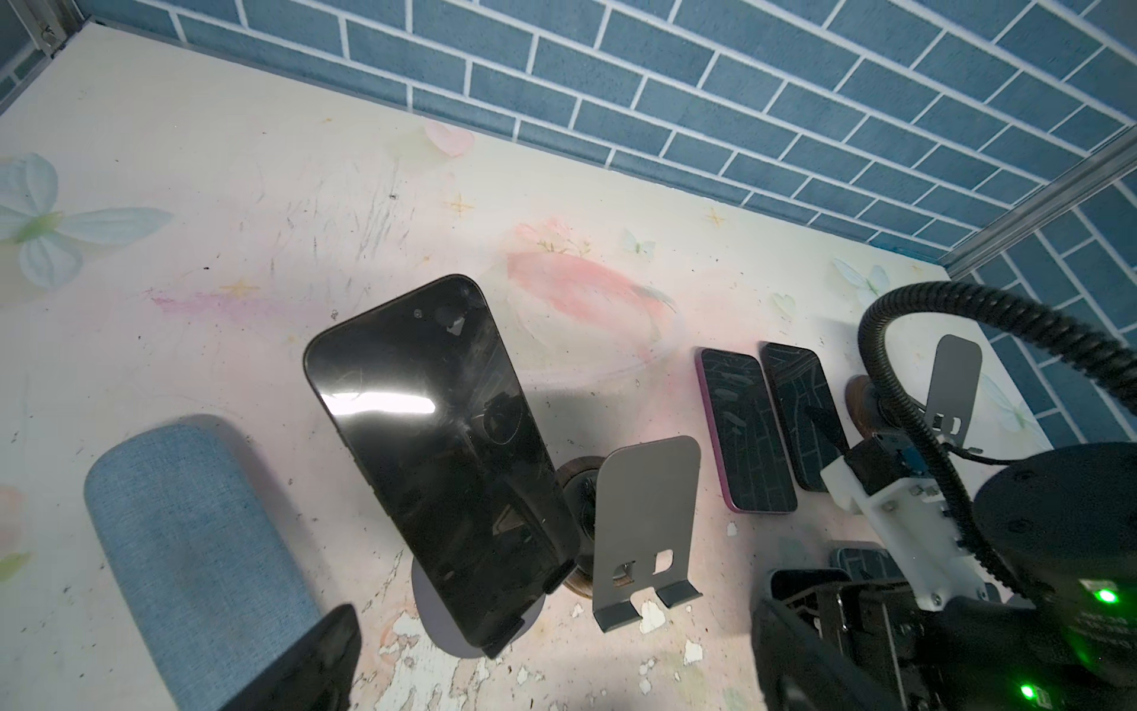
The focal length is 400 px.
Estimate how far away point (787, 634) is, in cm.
7.8
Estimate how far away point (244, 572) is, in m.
0.200
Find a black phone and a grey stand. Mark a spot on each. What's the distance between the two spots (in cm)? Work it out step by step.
Black phone: at (412, 378), depth: about 15.2 cm
Grey stand: at (649, 475), depth: about 22.2 cm
Offset in the image plane: about 11.8 cm
Depth offset = 22.2 - 15.2 = 7.0 cm
Straight-line distance = sqrt(offset in the image plane^2 + depth offset^2) = sqrt(11.8^2 + 7.0^2) = 13.7 cm
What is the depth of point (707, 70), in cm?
44.0
